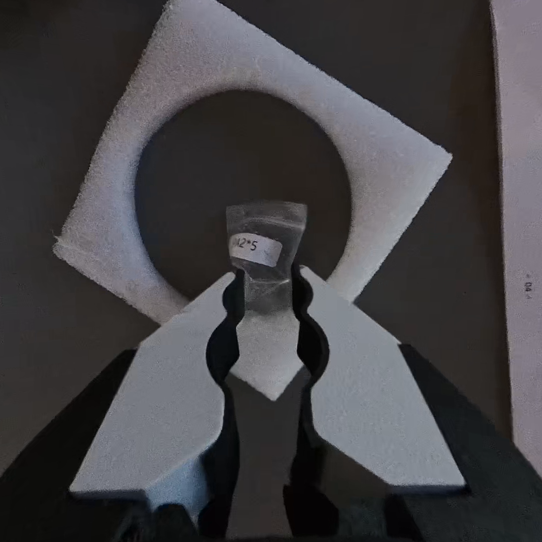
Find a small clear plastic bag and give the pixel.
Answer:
(264, 235)

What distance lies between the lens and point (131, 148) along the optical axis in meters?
0.162

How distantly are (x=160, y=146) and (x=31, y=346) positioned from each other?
0.119 metres

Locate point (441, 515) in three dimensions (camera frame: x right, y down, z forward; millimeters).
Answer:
(27, 39, 56)

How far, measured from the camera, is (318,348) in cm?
9.7

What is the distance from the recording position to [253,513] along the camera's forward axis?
18.1 cm

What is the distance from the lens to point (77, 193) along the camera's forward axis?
175 millimetres

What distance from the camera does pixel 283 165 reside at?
0.522 ft

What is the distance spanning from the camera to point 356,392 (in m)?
0.080

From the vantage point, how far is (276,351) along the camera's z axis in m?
0.157

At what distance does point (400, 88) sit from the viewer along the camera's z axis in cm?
14.9

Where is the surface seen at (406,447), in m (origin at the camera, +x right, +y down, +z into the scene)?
(0.025, 0.033, 0.067)
